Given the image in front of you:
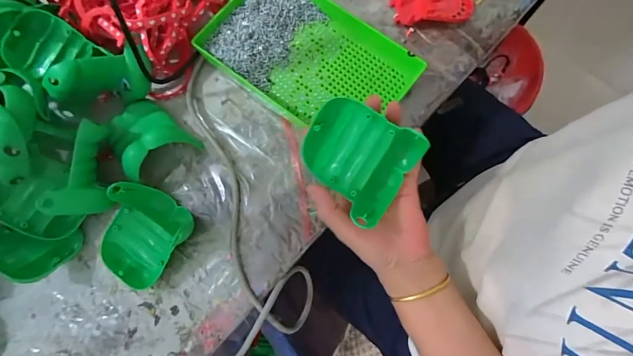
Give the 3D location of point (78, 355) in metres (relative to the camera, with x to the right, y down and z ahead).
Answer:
(-0.254, 0.189, 0.367)

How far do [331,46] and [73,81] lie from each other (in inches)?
11.30

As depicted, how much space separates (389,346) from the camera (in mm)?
489

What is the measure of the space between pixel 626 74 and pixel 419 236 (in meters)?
1.33

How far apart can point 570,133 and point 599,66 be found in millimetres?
1217

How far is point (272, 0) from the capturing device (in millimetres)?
437

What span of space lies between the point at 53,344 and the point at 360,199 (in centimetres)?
36.5

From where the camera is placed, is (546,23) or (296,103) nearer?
(296,103)

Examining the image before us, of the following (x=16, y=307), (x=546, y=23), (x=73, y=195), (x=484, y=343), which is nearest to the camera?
(x=484, y=343)

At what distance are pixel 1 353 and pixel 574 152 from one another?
0.58m

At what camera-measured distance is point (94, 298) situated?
383mm

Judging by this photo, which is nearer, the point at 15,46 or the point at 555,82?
the point at 15,46

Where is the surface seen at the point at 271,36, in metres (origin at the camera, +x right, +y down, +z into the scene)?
(-0.056, -0.174, 0.425)

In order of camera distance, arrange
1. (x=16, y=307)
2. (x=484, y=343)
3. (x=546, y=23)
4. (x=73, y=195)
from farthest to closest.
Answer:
(x=546, y=23) > (x=16, y=307) > (x=73, y=195) > (x=484, y=343)

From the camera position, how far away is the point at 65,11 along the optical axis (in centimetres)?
38.3

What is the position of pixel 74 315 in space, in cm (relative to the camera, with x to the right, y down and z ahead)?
(-26.5, 15.1, 37.8)

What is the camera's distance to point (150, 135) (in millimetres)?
367

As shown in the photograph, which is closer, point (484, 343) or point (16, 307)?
point (484, 343)

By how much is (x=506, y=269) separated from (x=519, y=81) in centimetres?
78.3

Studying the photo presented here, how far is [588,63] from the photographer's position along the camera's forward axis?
1187 mm

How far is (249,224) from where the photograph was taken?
0.40 metres

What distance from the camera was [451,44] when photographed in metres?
0.45

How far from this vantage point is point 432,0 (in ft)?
1.45
